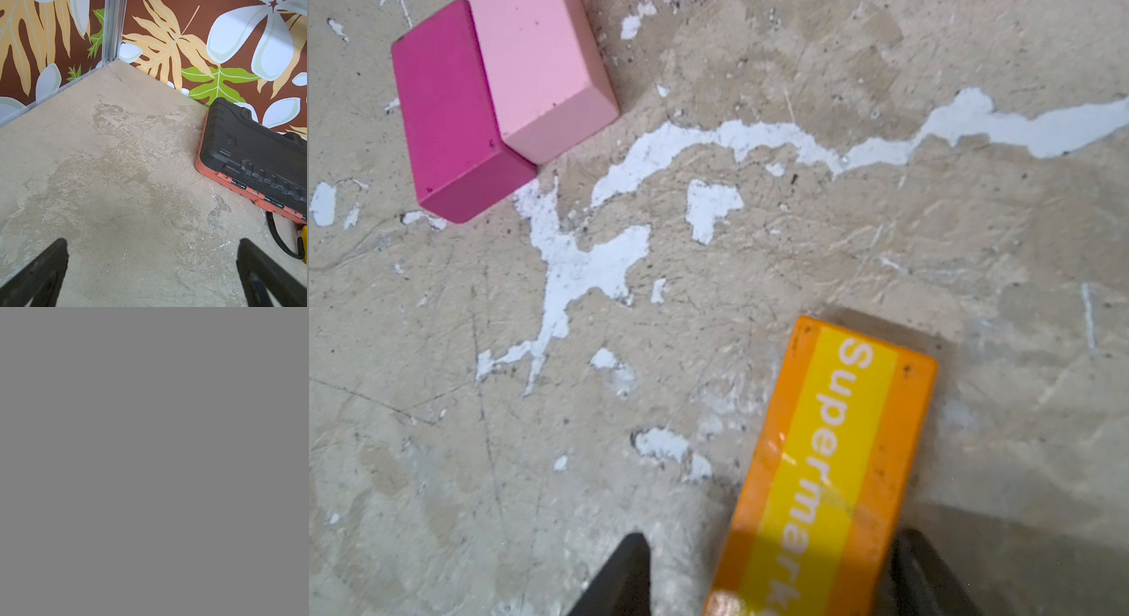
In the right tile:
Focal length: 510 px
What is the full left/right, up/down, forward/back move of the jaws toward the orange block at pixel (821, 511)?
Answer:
right 10mm / up 11mm / forward 2mm
